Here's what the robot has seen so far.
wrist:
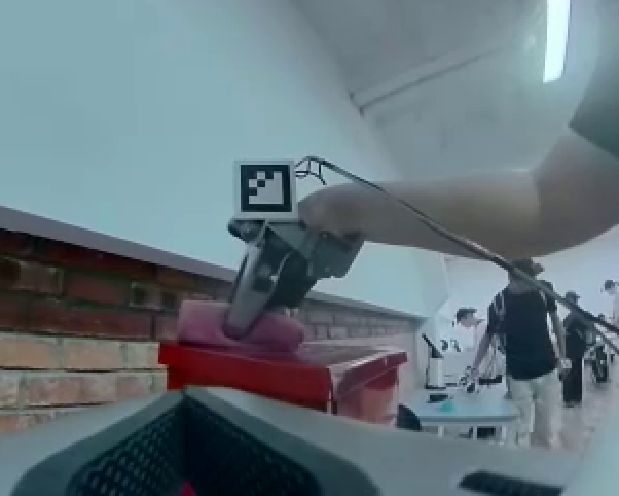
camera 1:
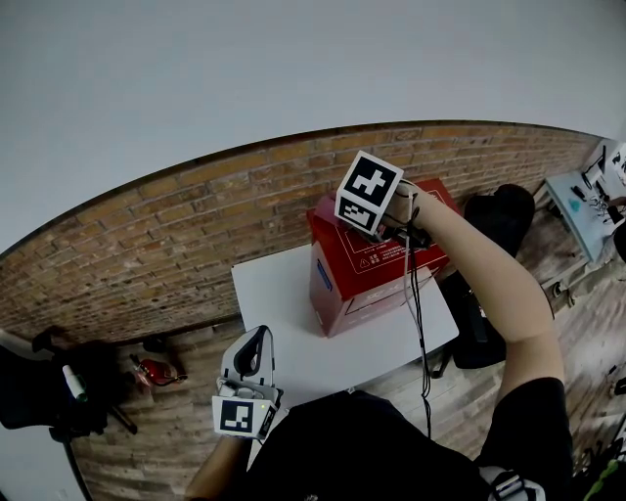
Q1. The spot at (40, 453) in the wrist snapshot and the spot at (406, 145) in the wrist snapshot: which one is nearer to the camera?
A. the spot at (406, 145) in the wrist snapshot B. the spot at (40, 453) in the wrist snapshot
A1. B. the spot at (40, 453) in the wrist snapshot

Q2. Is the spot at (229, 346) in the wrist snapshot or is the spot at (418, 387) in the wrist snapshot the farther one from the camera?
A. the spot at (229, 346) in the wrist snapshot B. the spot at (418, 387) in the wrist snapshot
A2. B. the spot at (418, 387) in the wrist snapshot

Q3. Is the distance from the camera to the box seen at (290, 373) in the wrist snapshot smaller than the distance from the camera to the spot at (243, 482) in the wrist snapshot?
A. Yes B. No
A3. B. No

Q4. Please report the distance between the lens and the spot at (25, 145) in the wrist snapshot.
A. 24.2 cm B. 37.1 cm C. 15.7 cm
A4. A. 24.2 cm

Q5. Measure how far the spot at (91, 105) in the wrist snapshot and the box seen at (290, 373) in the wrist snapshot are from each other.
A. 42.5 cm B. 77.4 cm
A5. A. 42.5 cm

